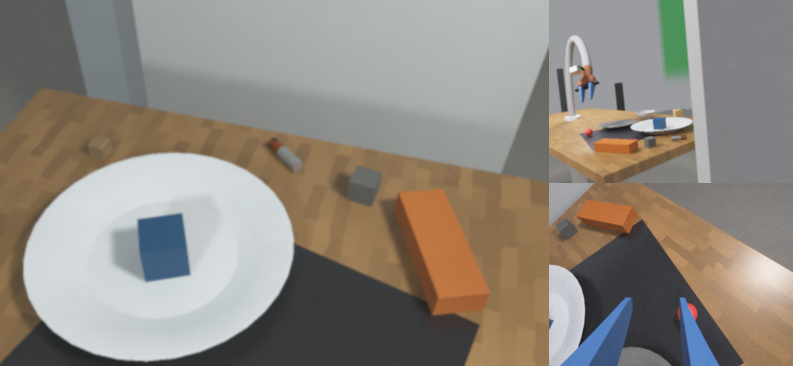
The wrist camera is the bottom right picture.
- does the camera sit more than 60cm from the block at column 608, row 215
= No
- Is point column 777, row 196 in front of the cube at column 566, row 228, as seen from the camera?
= No
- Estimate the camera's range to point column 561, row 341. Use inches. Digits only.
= 11.4
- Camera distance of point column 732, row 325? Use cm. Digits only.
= 23.2
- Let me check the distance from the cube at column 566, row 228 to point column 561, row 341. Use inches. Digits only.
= 9.5
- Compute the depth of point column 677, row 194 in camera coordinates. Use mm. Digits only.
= 1402
